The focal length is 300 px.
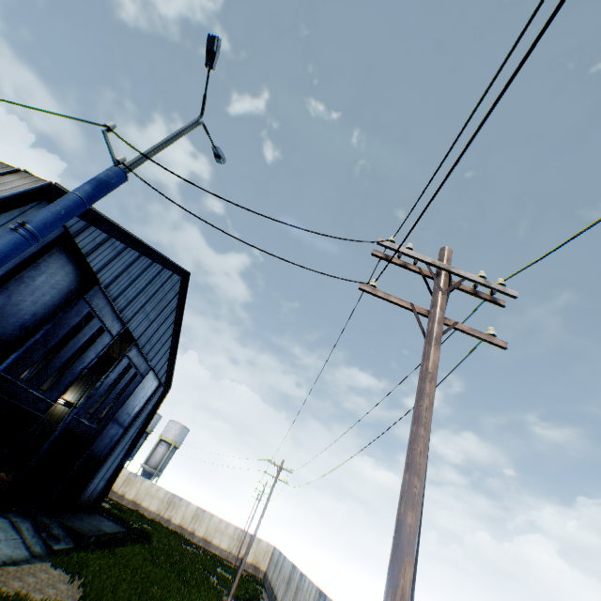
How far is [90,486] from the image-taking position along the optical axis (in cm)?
2362

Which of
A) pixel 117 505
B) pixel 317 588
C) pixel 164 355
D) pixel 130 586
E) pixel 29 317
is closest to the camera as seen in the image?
pixel 29 317

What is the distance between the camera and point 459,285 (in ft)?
16.6

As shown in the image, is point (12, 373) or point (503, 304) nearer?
point (503, 304)

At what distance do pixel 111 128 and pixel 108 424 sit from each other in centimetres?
2455

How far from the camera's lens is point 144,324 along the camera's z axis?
21531 millimetres

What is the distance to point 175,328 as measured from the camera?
86.4 feet

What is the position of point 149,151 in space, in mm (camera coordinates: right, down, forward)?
(-2204, -2177, 4395)

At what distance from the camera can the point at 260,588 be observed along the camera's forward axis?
3206cm

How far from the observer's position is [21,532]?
15.0 meters

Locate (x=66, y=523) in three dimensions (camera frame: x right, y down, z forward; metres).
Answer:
(-14.73, 14.02, 18.89)

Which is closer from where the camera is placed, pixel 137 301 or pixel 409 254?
pixel 409 254

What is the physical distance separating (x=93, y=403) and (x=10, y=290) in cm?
1012

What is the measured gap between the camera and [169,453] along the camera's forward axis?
50.8 metres

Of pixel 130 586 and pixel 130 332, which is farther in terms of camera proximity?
pixel 130 332

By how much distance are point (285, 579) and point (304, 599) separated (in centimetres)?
908

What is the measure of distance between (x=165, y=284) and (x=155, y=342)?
5273 millimetres

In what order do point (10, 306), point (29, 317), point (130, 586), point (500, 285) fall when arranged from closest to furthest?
point (500, 285), point (10, 306), point (29, 317), point (130, 586)

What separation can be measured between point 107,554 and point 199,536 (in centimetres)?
2718

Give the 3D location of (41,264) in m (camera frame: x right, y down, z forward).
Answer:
(-11.24, -1.57, 13.05)

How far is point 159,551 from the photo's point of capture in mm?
26219

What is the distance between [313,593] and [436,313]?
72.3 ft

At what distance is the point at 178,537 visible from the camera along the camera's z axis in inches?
1449
